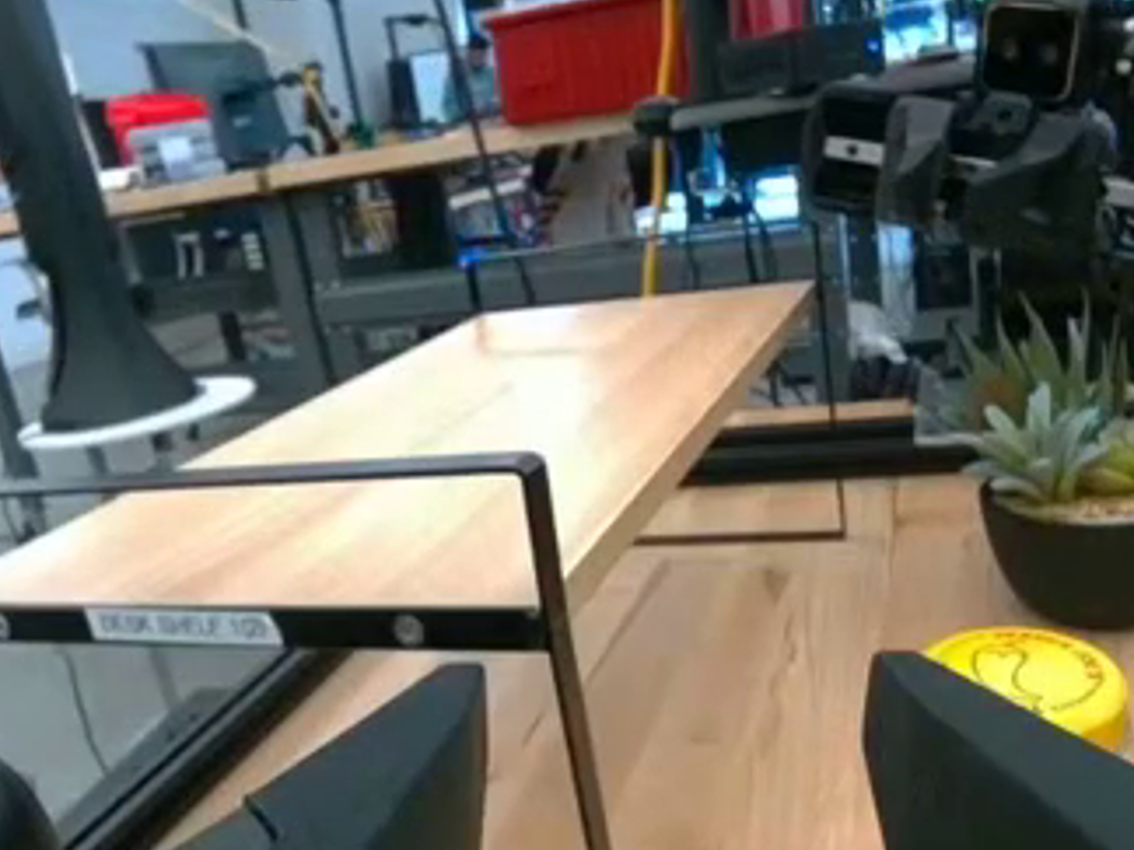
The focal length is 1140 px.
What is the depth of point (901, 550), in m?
0.613
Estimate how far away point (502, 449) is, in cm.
38.0
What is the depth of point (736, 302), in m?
0.574
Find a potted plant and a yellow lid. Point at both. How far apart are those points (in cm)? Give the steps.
Potted plant: at (1104, 480), depth ≈ 47.5 cm
Yellow lid: at (1041, 669), depth ≈ 26.3 cm
Offset in the image plane ≈ 12.3 cm
Depth offset = 47.5 − 26.3 = 21.2 cm
Total distance = √(offset in the image plane² + depth offset²) = √(12.3² + 21.2²) = 24.5 cm
